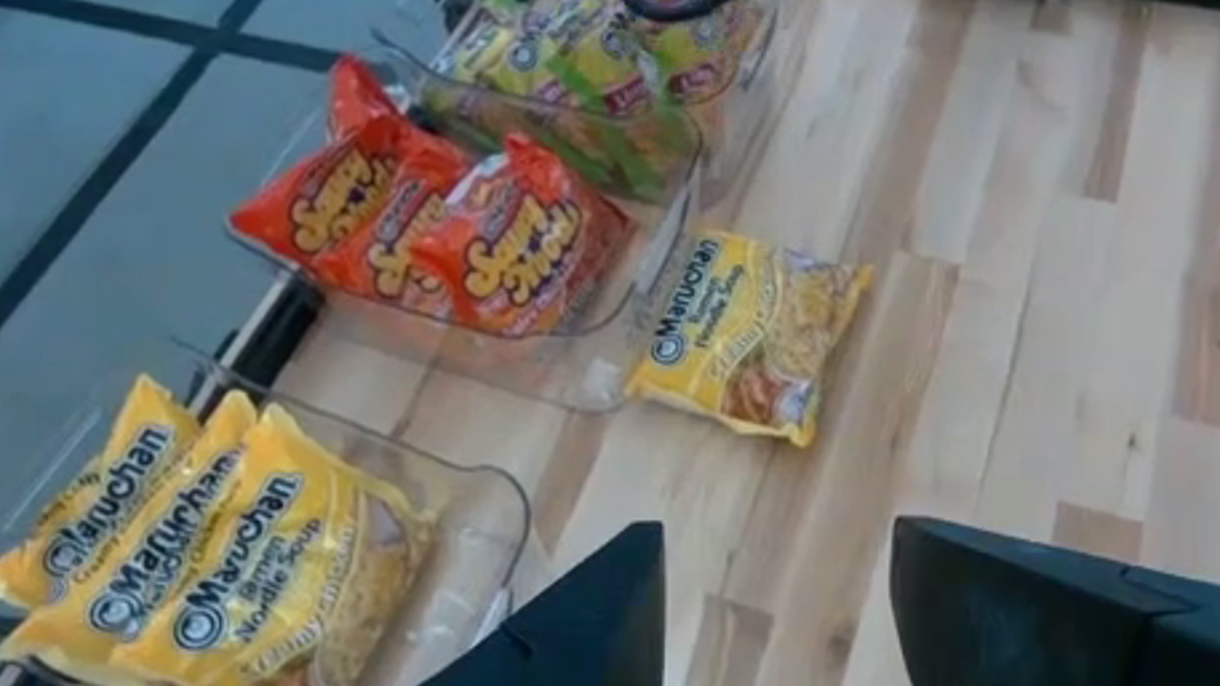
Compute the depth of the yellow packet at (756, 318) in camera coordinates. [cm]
about 51.3 centimeters
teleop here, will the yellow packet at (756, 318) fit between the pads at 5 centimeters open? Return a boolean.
false
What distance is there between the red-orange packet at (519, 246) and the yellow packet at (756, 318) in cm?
about 14.4 centimeters
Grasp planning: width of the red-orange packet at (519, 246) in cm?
about 9.8 centimeters
